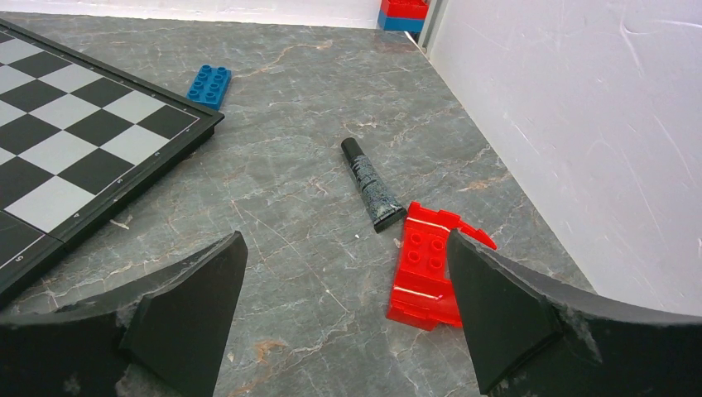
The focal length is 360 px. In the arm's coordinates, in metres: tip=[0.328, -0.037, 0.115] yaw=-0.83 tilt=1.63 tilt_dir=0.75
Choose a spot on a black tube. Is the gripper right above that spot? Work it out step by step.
Black tube: at (386, 211)
Spot straight below the gripper: (319, 337)
Error right in the picture ≈ 0.045 m
Error up in the picture ≈ 0.098 m
Picture right, in the arm's axes = (cos(yaw), sin(yaw)) = (cos(-0.83), sin(-0.83)) = (0.675, -0.738)
Picture up, in the arm's axes = (-sin(yaw), cos(yaw)) = (0.738, 0.675)
Move = error right × picture right + error up × picture up = 0.045 × (0.675, -0.738) + 0.098 × (0.738, 0.675) = (0.103, 0.033) m
New position = tip + move = (0.328, -0.037) + (0.103, 0.033) = (0.431, -0.004) m
Length of the move = √(0.103² + 0.033²) = 0.108 m
Lined up (within 0.02 m)? 0.108 ≥ 0.02, so no
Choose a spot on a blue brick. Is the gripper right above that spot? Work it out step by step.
Blue brick: at (208, 87)
Spot straight below the gripper: (319, 337)
Error right in the picture ≈ -0.130 m
Error up in the picture ≈ 0.241 m
Picture right, in the arm's axes = (cos(yaw), sin(yaw)) = (cos(-0.83), sin(-0.83)) = (0.675, -0.738)
Picture up, in the arm's axes = (-sin(yaw), cos(yaw)) = (0.738, 0.675)
Move = error right × picture right + error up × picture up = -0.130 × (0.675, -0.738) + 0.241 × (0.738, 0.675) = (0.090, 0.259) m
New position = tip + move = (0.328, -0.037) + (0.090, 0.259) = (0.418, 0.222) m
Length of the move = √(0.090² + 0.259²) = 0.274 m
Lined up (within 0.02 m)? 0.274 ≥ 0.02, so no
